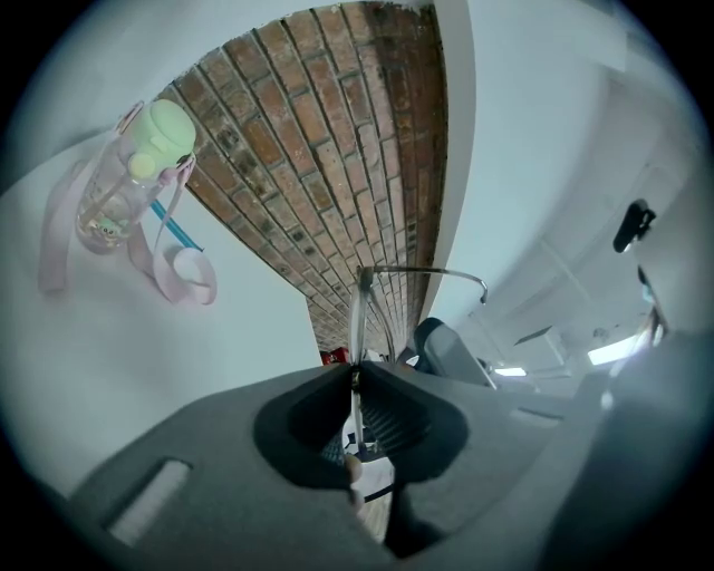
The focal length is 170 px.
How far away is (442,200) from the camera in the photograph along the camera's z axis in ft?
1.948

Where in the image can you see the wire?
(357, 318)

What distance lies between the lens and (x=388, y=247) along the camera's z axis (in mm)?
751

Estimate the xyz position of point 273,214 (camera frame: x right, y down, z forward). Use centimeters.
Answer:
(-23.4, -19.2, 42.3)

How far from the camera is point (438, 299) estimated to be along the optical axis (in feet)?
3.833

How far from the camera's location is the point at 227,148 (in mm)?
250

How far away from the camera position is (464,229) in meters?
0.588

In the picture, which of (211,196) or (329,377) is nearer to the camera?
(329,377)

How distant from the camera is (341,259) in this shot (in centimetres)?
68.5

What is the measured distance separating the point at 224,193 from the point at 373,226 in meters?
0.483

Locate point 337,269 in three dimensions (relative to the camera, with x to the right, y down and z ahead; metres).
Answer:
(-0.088, -0.061, 0.722)

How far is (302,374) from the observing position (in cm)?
8.3

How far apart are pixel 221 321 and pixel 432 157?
73.6 cm

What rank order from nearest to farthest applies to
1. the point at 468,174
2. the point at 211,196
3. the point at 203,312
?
the point at 203,312, the point at 211,196, the point at 468,174

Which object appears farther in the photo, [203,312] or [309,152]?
[309,152]

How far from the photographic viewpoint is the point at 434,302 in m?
1.201

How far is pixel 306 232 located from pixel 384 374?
1.675ft

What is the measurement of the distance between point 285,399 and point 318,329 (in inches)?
44.24
